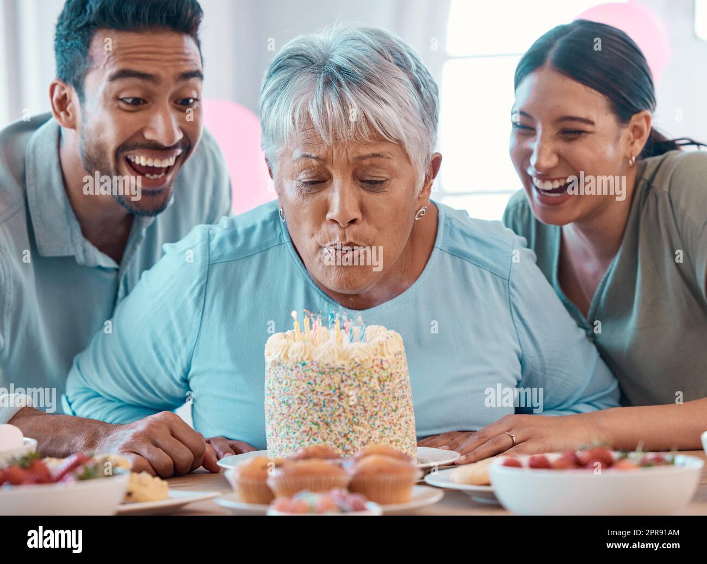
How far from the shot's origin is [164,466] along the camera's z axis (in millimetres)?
1213

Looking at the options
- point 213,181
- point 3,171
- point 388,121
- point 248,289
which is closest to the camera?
point 388,121

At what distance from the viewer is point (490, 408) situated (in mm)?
1568

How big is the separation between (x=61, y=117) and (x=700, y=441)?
1647 millimetres

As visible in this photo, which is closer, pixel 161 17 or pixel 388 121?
pixel 388 121

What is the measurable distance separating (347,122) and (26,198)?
37.7 inches

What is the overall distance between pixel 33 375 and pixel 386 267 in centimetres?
98

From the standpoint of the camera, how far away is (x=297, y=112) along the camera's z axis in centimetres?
139

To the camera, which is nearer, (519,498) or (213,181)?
(519,498)

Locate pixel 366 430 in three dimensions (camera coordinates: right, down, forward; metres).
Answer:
(0.02, 0.21, 1.12)

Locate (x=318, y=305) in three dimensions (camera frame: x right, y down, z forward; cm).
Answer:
(-7, 5, 158)

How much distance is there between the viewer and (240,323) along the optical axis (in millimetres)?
1588

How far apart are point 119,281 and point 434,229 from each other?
0.85 meters

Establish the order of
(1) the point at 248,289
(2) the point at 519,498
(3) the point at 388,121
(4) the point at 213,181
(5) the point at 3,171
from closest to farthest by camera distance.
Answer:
1. (2) the point at 519,498
2. (3) the point at 388,121
3. (1) the point at 248,289
4. (5) the point at 3,171
5. (4) the point at 213,181

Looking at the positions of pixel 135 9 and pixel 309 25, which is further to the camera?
pixel 309 25

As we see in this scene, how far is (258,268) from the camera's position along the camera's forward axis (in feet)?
5.32

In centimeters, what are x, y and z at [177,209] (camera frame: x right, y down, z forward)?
(-49, -20, 224)

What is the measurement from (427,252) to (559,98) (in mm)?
532

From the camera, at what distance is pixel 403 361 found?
3.87ft

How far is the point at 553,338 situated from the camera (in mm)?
1665

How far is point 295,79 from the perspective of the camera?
55.7 inches

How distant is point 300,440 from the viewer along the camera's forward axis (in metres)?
1.13

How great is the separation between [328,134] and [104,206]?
35.0 inches
